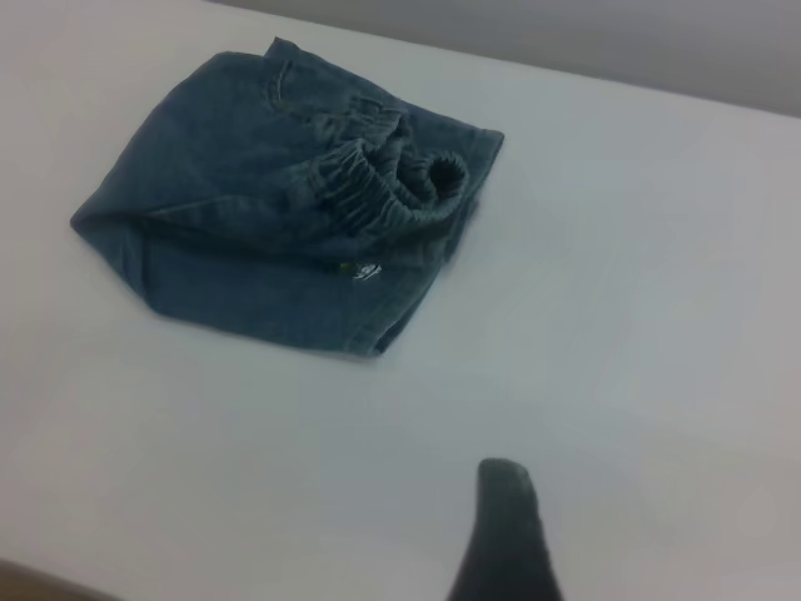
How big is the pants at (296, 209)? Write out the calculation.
Actual size ≈ 25.7 cm
Edge pixels: (131, 137), (439, 271)
Size in the image = √((439 - 131)² + (271 - 137)²) = 336 px
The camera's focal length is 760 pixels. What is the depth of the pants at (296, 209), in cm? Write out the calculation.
Distance = focal length × actual size / size in the image = 760 × 25.7 / 336 = 58.1 cm
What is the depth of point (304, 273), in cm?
55.3
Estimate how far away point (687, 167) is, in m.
0.66
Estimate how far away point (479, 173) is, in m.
0.64
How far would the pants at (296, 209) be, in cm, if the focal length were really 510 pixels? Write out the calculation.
Distance = focal length × actual size / size in the image = 510 × 25.7 / 336 = 39.0 cm
